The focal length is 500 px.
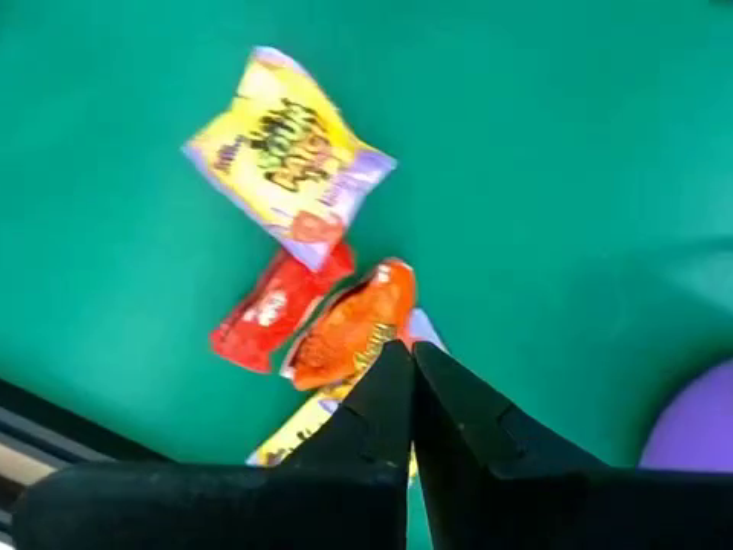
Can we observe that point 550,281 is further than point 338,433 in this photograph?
Yes

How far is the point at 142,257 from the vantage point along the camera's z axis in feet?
0.80

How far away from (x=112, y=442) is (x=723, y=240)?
13.96 inches

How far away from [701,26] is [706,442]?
0.21 m

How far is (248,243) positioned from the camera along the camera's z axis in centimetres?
24.8

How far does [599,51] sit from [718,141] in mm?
84

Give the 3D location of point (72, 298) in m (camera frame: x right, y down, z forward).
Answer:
(-0.149, 0.012, 0.243)

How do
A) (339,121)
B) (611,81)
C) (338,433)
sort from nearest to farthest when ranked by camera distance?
(338,433), (339,121), (611,81)

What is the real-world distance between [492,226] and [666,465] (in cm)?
15.8

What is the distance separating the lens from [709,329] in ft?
0.97

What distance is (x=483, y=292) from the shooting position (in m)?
0.27

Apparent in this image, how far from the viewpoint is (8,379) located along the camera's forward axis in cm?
24.9

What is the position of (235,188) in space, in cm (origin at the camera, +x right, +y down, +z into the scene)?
(-6.0, -3.9, 22.5)

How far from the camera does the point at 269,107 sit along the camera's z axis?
22.3 cm

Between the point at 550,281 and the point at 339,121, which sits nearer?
the point at 339,121

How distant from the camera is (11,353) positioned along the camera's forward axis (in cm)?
24.6

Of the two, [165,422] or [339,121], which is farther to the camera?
[165,422]

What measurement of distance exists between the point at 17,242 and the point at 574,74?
28.7cm

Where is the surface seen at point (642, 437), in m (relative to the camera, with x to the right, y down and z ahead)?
(0.170, 0.101, 0.309)

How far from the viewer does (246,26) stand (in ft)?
0.73

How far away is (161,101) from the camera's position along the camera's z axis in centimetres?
22.6

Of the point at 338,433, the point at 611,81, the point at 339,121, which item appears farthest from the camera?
the point at 611,81

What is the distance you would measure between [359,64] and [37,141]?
0.15 meters
